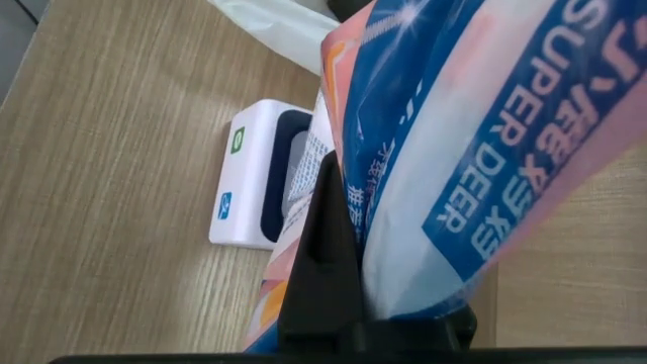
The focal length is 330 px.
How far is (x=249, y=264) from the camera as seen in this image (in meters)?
0.239

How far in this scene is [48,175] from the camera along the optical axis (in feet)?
0.609

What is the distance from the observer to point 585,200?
346 millimetres

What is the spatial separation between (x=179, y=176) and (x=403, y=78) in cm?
19.5

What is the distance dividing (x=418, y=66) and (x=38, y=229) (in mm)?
216

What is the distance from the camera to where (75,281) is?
186mm

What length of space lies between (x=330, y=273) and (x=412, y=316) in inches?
0.74

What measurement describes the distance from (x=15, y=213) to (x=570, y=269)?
1.509 ft

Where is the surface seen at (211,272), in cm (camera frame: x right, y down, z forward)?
(-7.6, 6.2, 22.5)

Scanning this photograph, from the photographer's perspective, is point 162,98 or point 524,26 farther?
point 162,98

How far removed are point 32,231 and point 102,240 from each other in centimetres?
3.3

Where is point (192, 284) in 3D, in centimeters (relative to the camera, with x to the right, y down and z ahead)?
(-8.6, 6.8, 21.8)

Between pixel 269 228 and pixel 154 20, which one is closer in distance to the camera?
pixel 269 228

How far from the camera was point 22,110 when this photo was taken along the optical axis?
0.184 m

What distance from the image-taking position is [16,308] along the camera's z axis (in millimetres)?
172

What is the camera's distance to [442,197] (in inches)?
2.16

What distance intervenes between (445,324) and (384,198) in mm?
27

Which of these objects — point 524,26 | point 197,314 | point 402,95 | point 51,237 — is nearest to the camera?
point 524,26

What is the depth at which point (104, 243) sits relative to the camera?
195 mm

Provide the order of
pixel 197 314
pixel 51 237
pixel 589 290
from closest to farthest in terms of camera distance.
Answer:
pixel 51 237 < pixel 197 314 < pixel 589 290

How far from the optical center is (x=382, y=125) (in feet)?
0.221

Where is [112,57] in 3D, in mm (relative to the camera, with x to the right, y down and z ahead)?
(-135, -80, 210)

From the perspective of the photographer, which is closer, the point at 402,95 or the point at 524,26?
the point at 524,26
